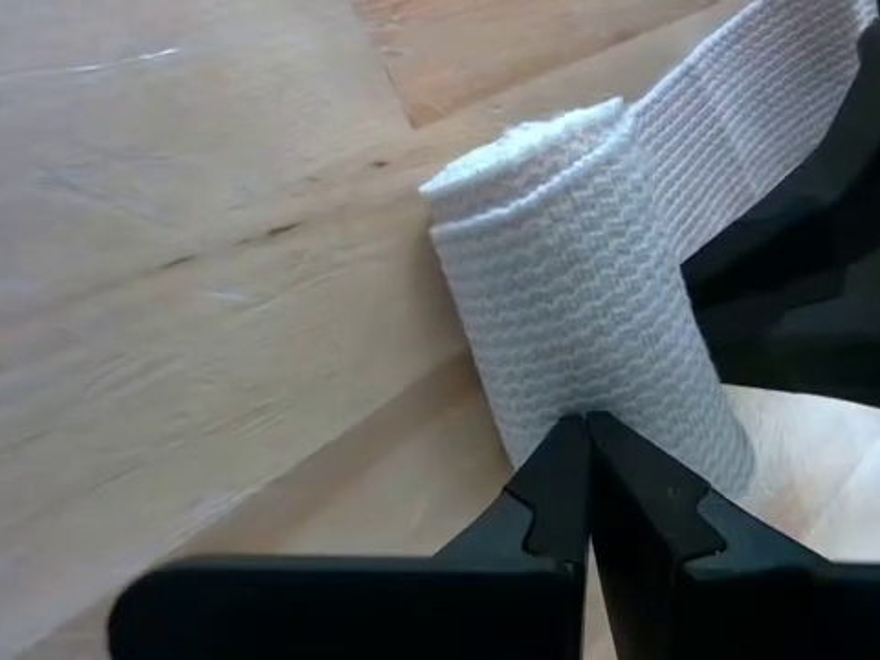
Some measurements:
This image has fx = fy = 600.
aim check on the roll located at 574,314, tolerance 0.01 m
no
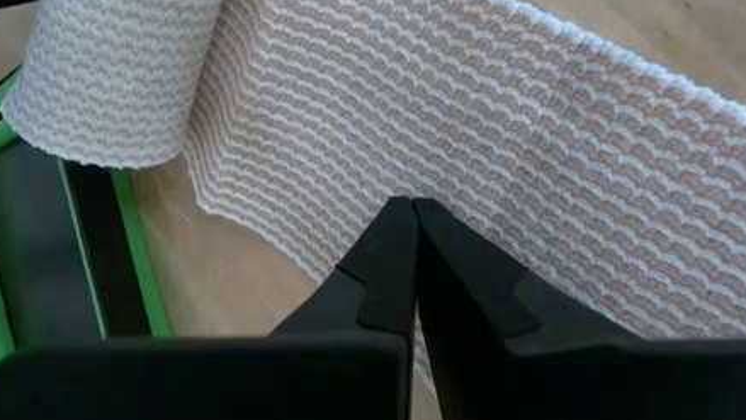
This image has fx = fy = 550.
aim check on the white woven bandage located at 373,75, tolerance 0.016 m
no
